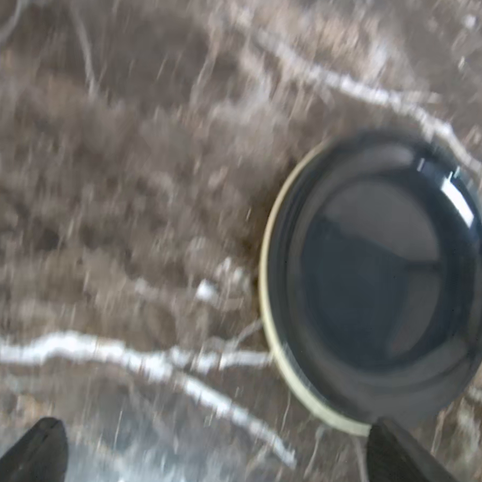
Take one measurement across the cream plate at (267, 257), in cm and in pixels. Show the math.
True size ≈ 14.5 cm
Edges: (347, 136), (409, 424)
Apparent size = sqrt((409 - 347)^2 + (424 - 136)^2) = 295 px
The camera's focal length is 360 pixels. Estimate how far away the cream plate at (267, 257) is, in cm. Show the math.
Distance = focal length * true size / apparent size = 360 * 14.5 / 295 = 17.7 cm
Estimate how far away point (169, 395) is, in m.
0.17
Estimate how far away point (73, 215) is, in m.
0.17
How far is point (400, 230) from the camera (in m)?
0.21
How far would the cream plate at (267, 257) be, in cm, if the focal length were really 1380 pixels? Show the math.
Distance = focal length * true size / apparent size = 1380 * 14.5 / 295 = 67.8 cm
